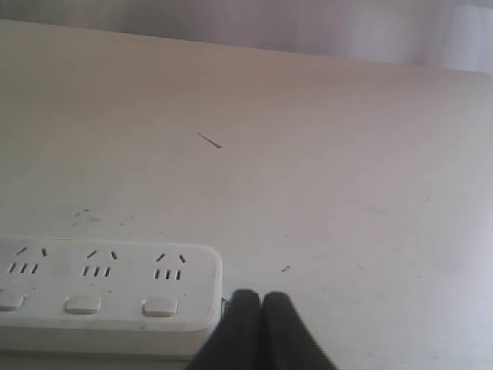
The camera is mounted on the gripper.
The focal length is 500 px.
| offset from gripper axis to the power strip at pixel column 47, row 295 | left 114 mm, down 76 mm |
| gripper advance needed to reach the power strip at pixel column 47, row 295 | 135 mm |
